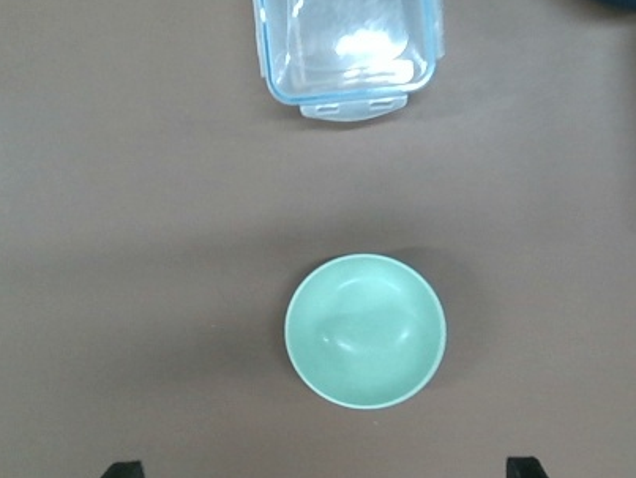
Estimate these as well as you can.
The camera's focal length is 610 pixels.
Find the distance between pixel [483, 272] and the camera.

0.541 meters

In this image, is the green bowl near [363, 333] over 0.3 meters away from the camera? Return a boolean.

true

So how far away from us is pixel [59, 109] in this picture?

0.566 meters

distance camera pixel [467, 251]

0.540 meters

